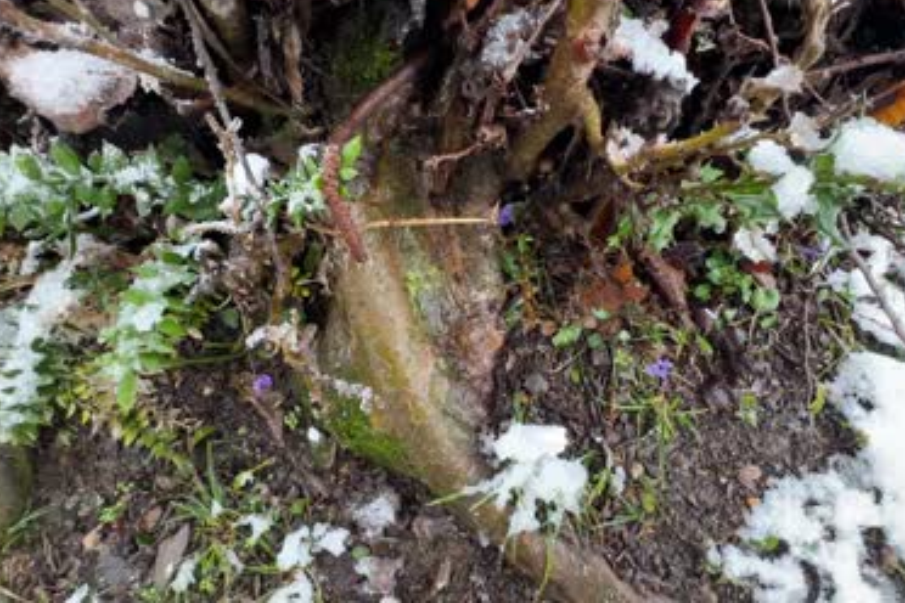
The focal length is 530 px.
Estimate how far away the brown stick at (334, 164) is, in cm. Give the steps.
Edge pixels: (421, 54), (356, 260)
Real size ≈ 15.4 cm
Size in the image = √((421 - 356)² + (260 - 54)²) = 216 px
Depth = focal length × real size / size in the image = 530 × 15.4 / 216 = 37.8 cm
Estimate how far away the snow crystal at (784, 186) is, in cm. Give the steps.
Edge pixels: (762, 140), (807, 211)
Real size ≈ 4.9 cm
Size in the image = √((807 - 762)² + (211 - 140)²) = 84 px
Depth = focal length × real size / size in the image = 530 × 4.9 / 84 = 30.9 cm
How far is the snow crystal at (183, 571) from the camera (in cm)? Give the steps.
Edge pixels: (195, 554), (177, 593)
Real size ≈ 3.4 cm
Size in the image = √((195 - 177)² + (593 - 554)²) = 43 px
Depth = focal length × real size / size in the image = 530 × 3.4 / 43 = 41.9 cm
